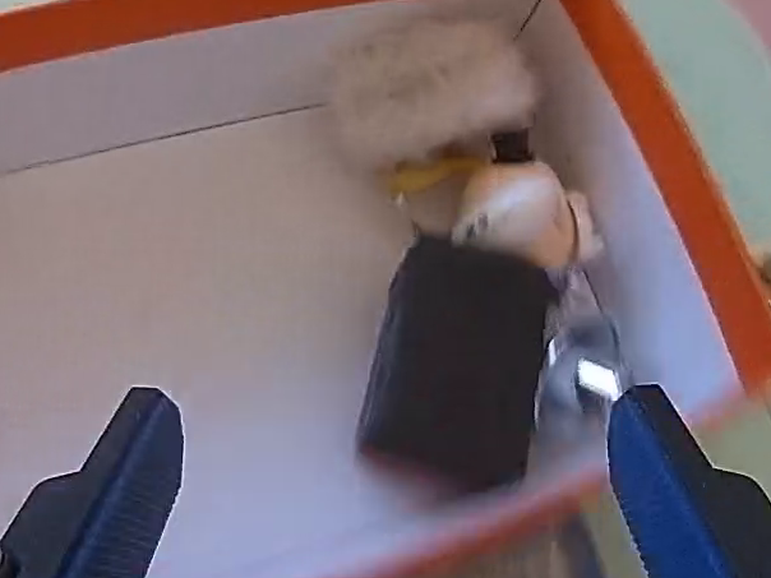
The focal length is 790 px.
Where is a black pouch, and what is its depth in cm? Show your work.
Pixel: (448, 408)
Opposite edges: (436, 474), (487, 249)
Size in pixels = √((487 − 436)² + (474 − 249)²) = 231 px
True size ≈ 5.5 cm
Distance from the camera = focal length × true size / size in pixels = 790 × 5.5 / 231 = 18.8 cm
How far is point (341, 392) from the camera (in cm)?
19.1
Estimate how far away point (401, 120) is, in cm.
19.9
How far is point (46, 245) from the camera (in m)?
0.19
